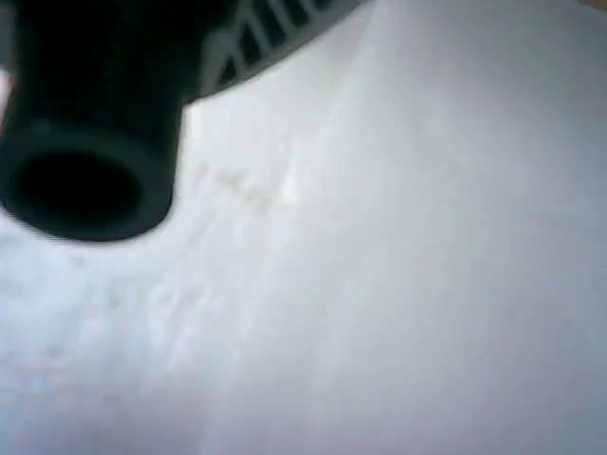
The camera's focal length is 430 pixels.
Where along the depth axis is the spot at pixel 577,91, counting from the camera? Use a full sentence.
The photo places the spot at pixel 577,91 at a depth of 18.0 centimetres.
